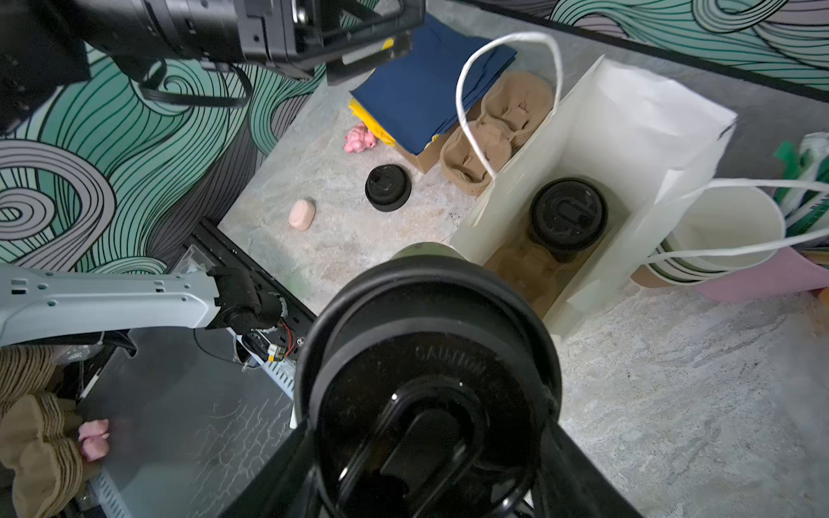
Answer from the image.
How long is a straight line from the fingertips to the white paper carrier bag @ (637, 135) (centimeters)? Reply in plain English.
Straight-line range from the fingertips to the white paper carrier bag: 31.5 centimeters.
